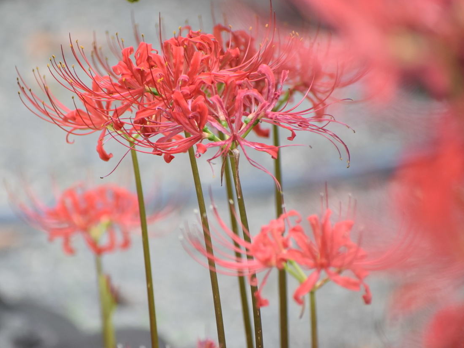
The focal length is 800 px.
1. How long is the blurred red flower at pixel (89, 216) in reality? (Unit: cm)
16.5 cm
